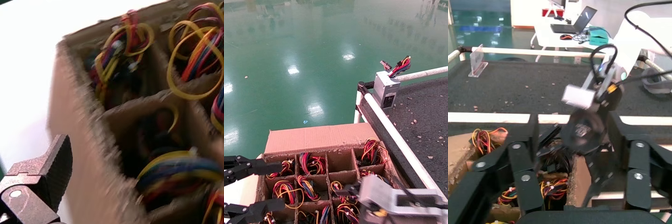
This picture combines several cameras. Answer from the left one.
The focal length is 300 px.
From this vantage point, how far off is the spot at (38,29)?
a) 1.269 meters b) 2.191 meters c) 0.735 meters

c

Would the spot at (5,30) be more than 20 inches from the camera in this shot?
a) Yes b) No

a

